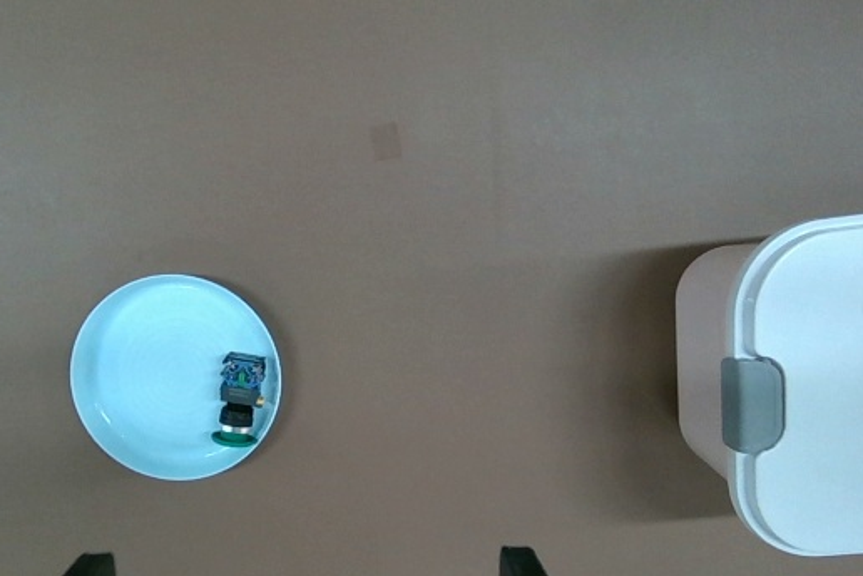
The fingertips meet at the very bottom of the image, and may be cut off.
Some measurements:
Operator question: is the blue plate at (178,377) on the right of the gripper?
Nope
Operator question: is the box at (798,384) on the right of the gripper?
Yep
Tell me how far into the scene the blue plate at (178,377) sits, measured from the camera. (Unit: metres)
About 0.584 metres
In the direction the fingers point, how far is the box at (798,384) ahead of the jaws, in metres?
About 0.278 metres
